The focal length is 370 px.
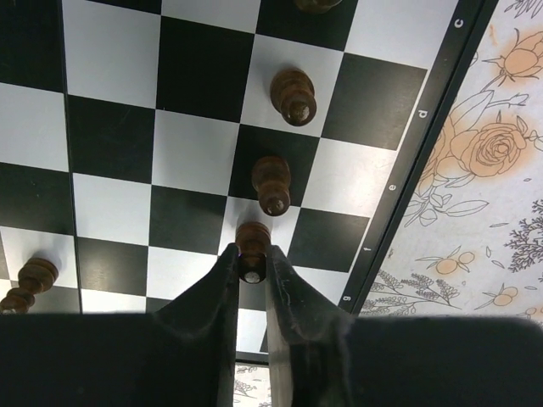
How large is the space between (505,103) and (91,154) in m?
0.17

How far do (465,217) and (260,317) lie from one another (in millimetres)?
115

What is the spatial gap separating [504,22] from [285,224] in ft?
0.38

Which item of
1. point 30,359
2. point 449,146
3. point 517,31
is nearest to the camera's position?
point 30,359

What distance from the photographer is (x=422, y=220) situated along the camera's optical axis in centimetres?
18.6

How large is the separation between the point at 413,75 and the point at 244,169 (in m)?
0.07

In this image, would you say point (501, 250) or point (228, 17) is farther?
point (501, 250)

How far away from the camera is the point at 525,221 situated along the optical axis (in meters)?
0.19

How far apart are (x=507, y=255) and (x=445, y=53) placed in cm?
12.4

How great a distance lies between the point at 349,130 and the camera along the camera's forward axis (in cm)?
14.2

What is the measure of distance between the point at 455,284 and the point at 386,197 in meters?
0.09

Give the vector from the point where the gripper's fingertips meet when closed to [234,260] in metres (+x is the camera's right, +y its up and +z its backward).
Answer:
(-0.005, 0.001, 0.027)

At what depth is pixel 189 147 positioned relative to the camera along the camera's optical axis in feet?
0.46

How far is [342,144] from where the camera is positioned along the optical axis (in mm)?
145

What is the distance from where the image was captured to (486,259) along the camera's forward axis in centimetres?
20.0

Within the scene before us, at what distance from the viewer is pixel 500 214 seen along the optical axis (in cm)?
18.6

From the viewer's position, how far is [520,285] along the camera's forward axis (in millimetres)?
211

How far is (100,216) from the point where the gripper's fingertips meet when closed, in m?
0.07

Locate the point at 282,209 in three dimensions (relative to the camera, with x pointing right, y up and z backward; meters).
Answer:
(0.004, -0.002, -0.128)

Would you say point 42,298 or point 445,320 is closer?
point 445,320

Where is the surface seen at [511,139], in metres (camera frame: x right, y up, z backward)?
(0.107, 0.029, -0.167)

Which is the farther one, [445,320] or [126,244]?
[126,244]

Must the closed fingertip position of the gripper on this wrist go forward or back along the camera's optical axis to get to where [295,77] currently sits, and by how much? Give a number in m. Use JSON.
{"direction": "back", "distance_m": 0.026}

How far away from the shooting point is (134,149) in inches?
5.53

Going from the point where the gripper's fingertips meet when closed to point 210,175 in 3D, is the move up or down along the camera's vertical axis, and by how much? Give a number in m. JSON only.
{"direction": "up", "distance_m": 0.032}

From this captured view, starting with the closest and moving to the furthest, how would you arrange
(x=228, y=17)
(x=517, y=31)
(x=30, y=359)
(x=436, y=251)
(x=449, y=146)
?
(x=30, y=359) → (x=228, y=17) → (x=517, y=31) → (x=449, y=146) → (x=436, y=251)

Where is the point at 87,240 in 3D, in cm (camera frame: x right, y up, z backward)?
(-8.2, -1.6, -16.0)
